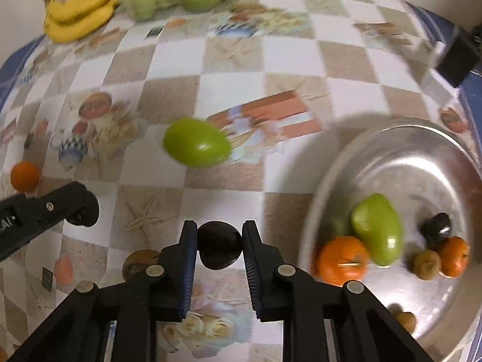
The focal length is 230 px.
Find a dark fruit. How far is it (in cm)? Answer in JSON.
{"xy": [218, 239], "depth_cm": 11.6}
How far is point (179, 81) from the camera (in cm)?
23.0
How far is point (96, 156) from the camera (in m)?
0.22
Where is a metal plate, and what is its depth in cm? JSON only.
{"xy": [406, 160], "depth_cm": 15.7}
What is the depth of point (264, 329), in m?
0.14
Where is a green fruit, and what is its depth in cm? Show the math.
Location: (191, 141)
Edges: (166, 131), (228, 156)
Size in pixels = sqrt((228 - 166)^2 + (156 - 131)^2) = 67 px
Actual size ≈ 5.2 cm
Distance = focal length * actual size / size in pixels = 230 * 5.2 / 67 = 17.9 cm
